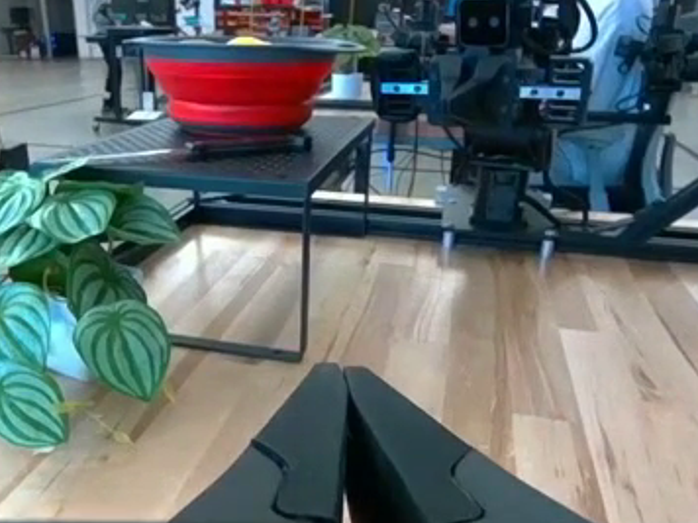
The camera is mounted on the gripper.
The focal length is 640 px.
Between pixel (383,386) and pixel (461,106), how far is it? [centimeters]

Close to 48.9 centimeters.

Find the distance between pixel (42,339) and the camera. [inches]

13.7 inches, roughly.

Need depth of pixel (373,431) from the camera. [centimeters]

About 8.2 centimeters.

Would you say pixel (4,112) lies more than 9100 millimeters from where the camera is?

no

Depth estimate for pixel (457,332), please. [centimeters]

About 53.9 centimeters.

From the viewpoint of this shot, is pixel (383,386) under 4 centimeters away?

no

